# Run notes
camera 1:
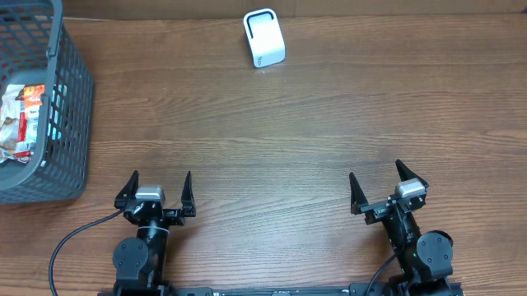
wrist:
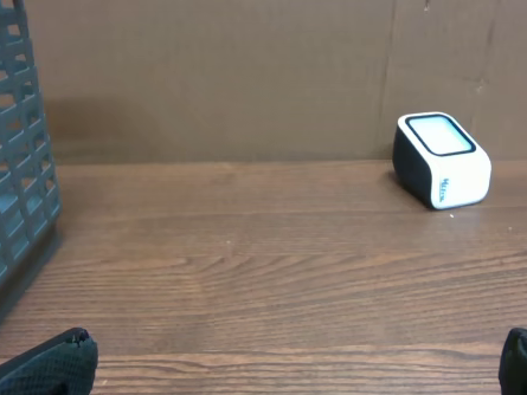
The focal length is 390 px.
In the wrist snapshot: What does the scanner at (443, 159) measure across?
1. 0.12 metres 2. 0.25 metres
1.
